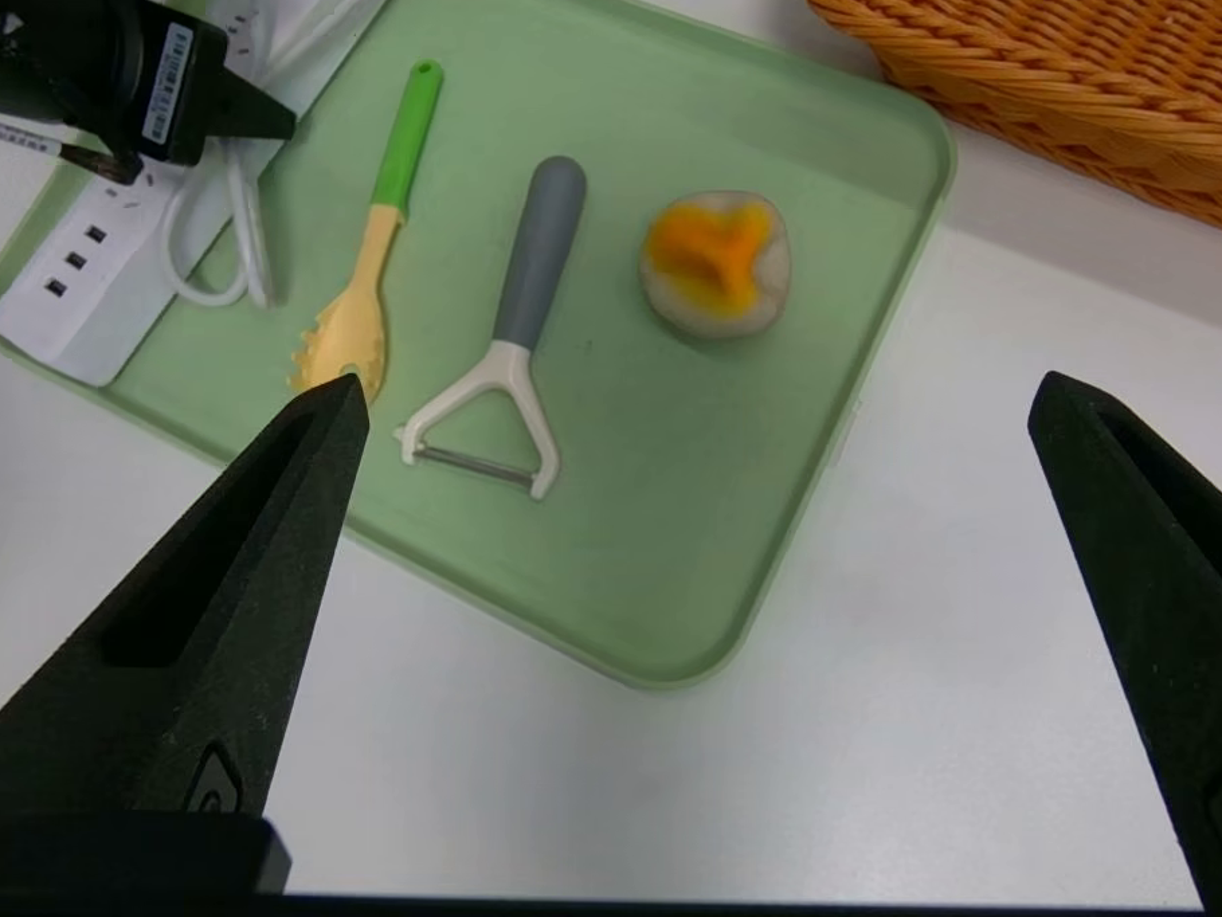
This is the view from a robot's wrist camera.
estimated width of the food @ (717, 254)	58 millimetres
